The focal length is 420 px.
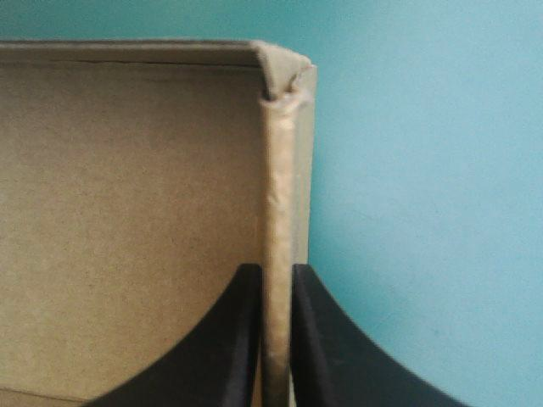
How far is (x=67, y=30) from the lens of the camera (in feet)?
0.871

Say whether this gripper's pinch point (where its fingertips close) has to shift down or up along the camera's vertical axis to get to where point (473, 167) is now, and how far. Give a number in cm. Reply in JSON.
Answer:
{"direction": "up", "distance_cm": 4.1}

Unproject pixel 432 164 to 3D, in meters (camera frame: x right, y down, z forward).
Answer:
(0.089, -0.011, 0.232)

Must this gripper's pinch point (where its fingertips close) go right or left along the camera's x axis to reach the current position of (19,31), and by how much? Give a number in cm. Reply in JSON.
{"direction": "left", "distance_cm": 16.2}

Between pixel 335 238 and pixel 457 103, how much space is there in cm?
10.2

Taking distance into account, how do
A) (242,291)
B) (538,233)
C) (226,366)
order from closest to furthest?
(226,366), (242,291), (538,233)

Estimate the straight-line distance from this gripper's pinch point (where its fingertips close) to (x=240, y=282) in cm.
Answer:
2.2

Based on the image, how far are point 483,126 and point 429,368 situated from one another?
0.431 feet

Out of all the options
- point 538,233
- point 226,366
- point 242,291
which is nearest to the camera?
point 226,366

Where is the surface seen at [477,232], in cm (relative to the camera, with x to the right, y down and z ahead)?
(10.9, 2.6, 22.3)

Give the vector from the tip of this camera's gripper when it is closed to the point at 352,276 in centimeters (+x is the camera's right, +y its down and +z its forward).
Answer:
(4.3, 1.8, 10.5)

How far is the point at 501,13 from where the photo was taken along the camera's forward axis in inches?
9.47

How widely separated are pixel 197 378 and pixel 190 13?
0.789ft

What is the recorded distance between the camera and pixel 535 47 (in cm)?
23.5

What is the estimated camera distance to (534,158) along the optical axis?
0.741 ft

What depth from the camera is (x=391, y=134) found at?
23.7 cm

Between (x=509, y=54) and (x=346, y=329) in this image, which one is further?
(x=509, y=54)

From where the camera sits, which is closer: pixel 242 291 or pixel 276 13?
pixel 242 291

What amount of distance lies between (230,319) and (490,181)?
0.625 feet

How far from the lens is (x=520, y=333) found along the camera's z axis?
0.213 metres

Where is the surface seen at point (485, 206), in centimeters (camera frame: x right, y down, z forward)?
(11.4, 1.2, 22.5)

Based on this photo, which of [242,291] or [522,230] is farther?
[522,230]

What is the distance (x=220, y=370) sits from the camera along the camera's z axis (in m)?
0.069

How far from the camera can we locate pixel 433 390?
6.4 centimetres

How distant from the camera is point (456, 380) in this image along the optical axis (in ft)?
0.698

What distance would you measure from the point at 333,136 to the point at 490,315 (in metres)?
0.124

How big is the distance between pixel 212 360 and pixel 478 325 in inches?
7.46
